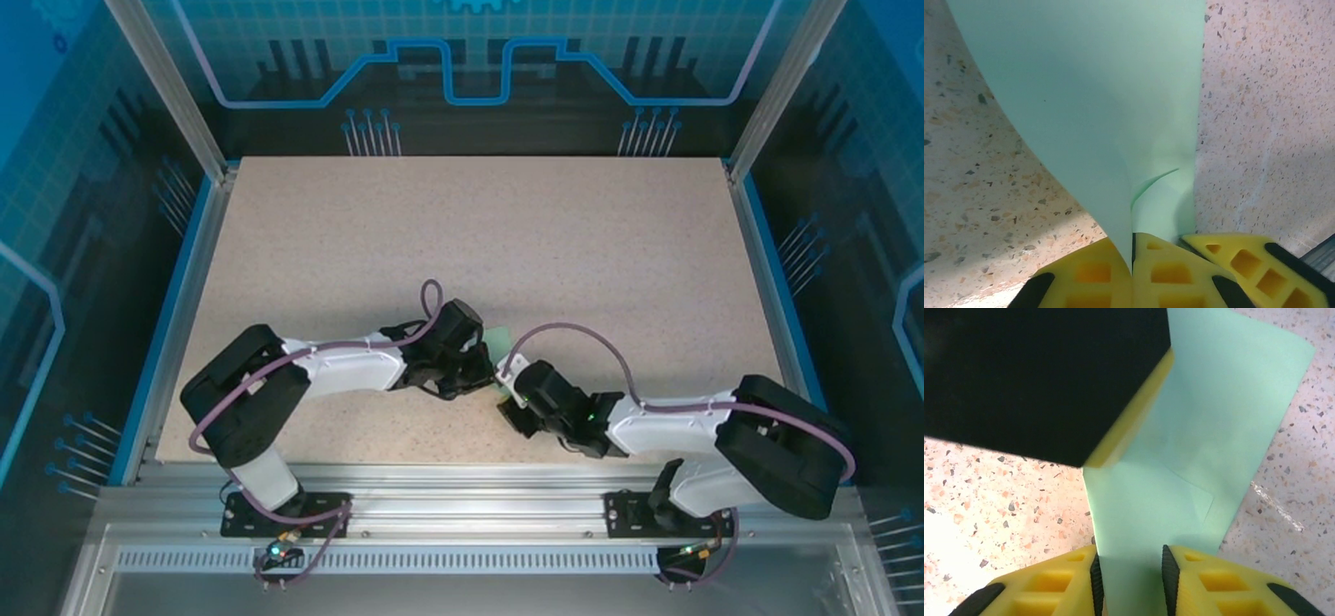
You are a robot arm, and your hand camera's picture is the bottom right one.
1. How far does the arm still need to advance before the fingertips are even with the paper located at x=1206, y=437? A rough figure will do.
~0.05m
2. Test item: indicate whether the paper located at x=1206, y=437 is located left or right of the gripper.
right
3. What vertical jog, in the end effector's frame, puts the fingertips in line with the paper located at x=1206, y=437? A rough figure will do.
0.03m up
